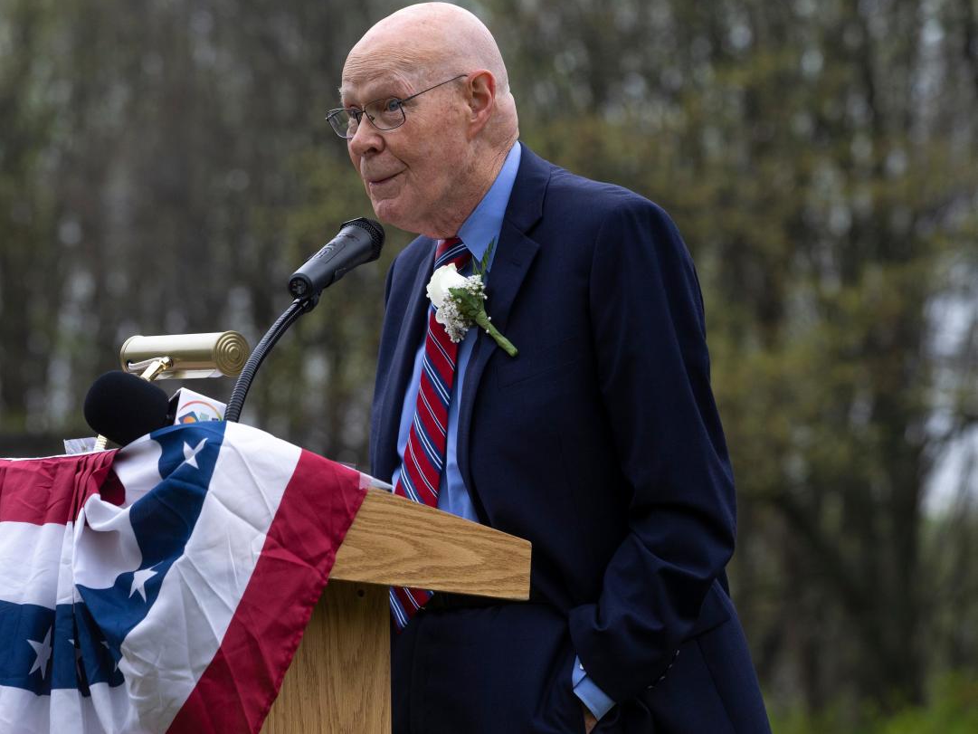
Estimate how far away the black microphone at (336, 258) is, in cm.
511.3
